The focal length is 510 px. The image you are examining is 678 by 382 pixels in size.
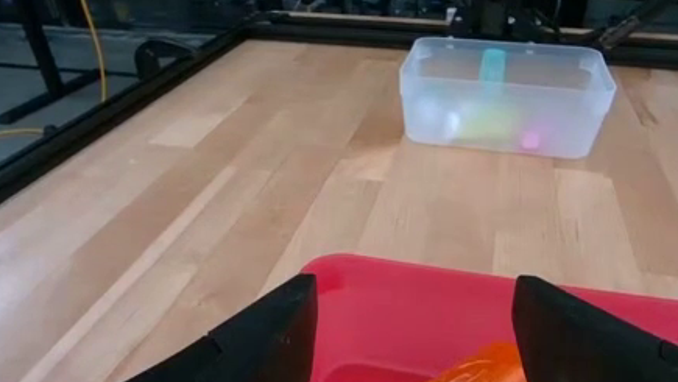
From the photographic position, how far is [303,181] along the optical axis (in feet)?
1.391

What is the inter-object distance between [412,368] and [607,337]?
200 millimetres

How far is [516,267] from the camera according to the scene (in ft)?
1.064

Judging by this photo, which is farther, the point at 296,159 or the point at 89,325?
the point at 296,159

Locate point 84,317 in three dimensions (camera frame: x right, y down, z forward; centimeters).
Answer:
(-14.9, 7.4, 30.1)

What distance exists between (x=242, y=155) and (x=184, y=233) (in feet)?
0.391

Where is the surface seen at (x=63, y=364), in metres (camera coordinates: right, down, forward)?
(-0.147, 0.092, 0.272)

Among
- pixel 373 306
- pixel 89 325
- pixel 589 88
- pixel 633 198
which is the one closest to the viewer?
pixel 373 306

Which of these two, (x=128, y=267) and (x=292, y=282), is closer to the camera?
(x=292, y=282)

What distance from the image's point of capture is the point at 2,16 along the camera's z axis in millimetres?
3669

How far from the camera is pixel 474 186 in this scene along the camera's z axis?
16.18 inches

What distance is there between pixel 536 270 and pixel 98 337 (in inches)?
10.55

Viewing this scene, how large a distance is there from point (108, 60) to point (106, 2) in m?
0.385

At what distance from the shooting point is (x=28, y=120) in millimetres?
2463

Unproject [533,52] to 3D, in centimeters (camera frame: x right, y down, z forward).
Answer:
(20.0, -14.2, 51.2)

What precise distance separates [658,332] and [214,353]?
0.204 metres

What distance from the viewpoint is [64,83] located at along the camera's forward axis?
9.128ft

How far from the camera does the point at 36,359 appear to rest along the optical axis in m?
0.275

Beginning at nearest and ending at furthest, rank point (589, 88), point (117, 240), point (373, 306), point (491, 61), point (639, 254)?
point (373, 306) → point (639, 254) → point (117, 240) → point (589, 88) → point (491, 61)

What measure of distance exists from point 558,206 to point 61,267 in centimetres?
35.8

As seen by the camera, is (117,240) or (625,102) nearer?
(117,240)

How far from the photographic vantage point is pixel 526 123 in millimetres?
437

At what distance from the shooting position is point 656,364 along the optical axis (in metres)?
0.062
